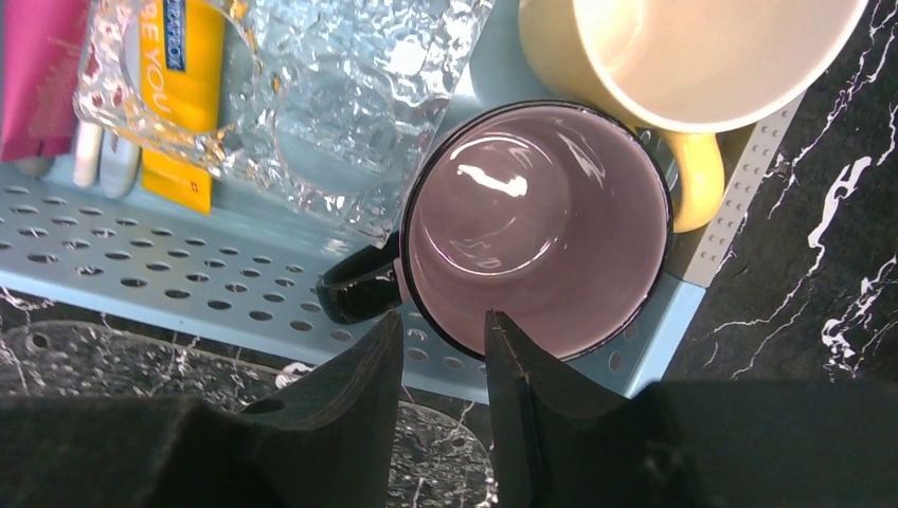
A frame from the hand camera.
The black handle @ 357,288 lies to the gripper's left.
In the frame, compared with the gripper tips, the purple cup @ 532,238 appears higher.
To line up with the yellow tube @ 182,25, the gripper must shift left.
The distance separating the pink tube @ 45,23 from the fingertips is 17.5 centimeters.
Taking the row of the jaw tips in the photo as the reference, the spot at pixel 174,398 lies below it.
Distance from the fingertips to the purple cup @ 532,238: 5.9 centimeters.
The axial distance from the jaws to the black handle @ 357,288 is 1.5 centimeters.
